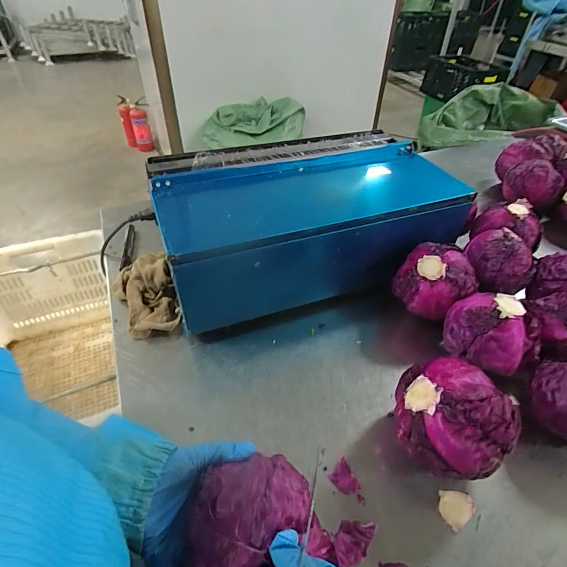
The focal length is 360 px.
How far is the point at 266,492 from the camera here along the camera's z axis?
0.975 ft

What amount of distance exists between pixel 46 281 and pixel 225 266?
0.83 meters

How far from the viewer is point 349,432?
1.512 ft

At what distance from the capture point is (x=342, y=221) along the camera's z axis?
0.53 metres

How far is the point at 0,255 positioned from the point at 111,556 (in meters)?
1.00

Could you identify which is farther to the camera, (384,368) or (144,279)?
(144,279)

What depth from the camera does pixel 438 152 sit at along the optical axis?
1.26m

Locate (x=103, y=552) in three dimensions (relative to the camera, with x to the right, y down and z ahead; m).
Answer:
(-0.116, 0.173, 0.230)

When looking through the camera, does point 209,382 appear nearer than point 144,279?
Yes

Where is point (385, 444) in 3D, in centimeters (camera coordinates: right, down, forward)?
(12.9, 20.4, 45.4)

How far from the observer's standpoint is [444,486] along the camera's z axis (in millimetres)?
413

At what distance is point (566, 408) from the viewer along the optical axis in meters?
0.42

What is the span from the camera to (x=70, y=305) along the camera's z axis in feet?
3.72

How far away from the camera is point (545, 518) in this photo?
397 millimetres

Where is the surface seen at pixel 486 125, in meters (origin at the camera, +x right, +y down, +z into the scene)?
(0.985, -0.767, 1.735)

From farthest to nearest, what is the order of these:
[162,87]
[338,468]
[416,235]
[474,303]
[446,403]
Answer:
[162,87] → [416,235] → [474,303] → [338,468] → [446,403]

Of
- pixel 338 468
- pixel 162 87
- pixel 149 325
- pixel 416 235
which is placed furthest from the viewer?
pixel 162 87

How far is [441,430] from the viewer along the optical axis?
0.37 metres

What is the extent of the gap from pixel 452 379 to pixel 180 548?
0.31 m

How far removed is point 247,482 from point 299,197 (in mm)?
440

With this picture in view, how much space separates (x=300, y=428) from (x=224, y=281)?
0.723ft

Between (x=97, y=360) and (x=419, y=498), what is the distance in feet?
3.17

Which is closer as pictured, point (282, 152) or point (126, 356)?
point (126, 356)
